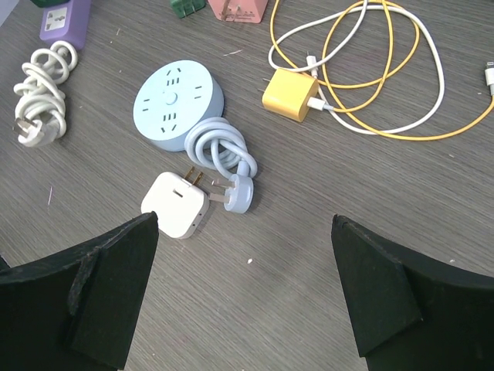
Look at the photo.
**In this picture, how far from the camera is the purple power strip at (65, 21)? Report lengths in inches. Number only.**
16.4

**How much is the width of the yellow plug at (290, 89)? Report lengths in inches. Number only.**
1.7

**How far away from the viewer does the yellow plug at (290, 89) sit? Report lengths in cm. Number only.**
29.3

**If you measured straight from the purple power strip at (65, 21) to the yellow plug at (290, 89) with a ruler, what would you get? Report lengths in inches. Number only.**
13.6

